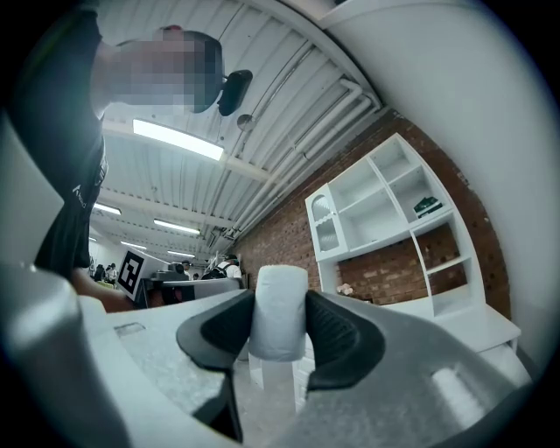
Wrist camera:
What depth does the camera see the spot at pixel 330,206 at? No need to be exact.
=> 1.12 m, roughly.
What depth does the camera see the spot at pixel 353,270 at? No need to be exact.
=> 1.13 m, roughly.
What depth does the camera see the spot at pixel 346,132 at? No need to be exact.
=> 1.31 m, roughly.
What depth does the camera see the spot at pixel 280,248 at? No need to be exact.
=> 2.20 m, roughly.
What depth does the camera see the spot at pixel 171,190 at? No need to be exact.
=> 2.40 m, roughly.
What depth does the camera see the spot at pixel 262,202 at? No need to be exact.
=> 2.50 m, roughly.
